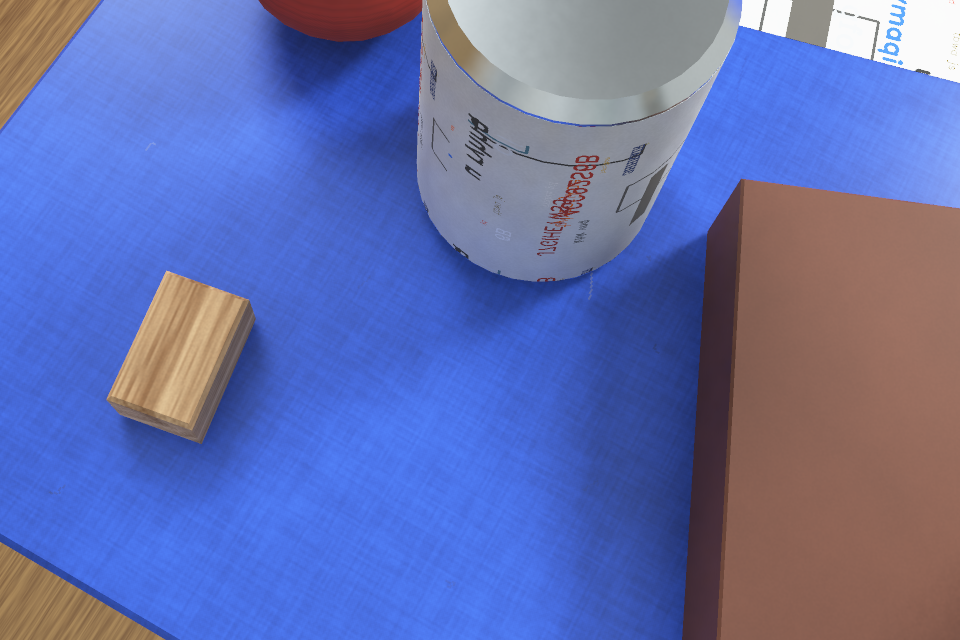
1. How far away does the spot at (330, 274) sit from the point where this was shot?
0.37 meters
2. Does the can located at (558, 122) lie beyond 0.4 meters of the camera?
no
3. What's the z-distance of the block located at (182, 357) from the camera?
0.34 meters
